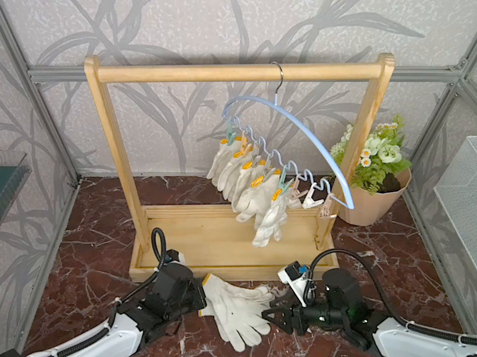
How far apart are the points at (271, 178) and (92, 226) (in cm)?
61.2
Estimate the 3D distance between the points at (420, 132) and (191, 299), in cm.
92.2
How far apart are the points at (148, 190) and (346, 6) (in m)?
0.790
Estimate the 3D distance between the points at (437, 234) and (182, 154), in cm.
87.8
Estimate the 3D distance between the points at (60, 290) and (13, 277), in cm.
12.1
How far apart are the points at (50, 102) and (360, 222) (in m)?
1.003
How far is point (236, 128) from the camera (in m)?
1.123
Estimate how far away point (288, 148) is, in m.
1.197
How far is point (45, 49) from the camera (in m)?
0.921
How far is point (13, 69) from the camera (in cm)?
92.1
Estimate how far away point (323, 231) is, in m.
0.961
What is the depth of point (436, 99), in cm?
104.0
